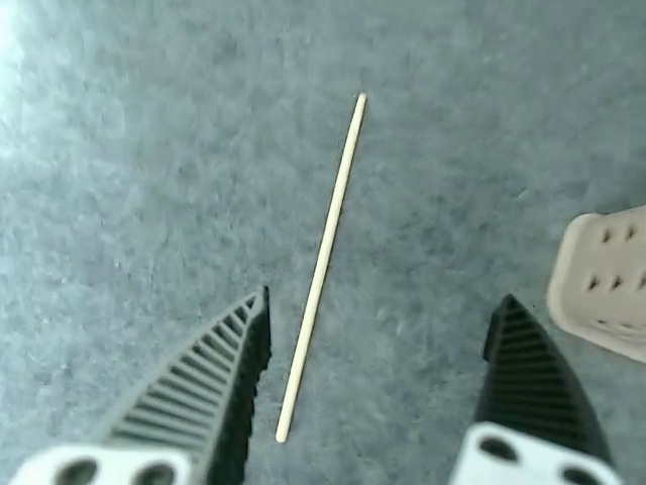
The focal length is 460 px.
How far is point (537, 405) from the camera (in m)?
0.086
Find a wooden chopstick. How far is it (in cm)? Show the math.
Pixel: (320, 268)
Endpoints: (279, 442), (362, 93)
Size in the image = √((362 − 279)² + (442 − 93)²) = 359 px
Real size ≈ 18.3 cm
Depth = focal length × real size / size in the image = 460 × 18.3 / 359 = 23.4 cm
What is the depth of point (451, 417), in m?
0.248
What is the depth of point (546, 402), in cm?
8.6
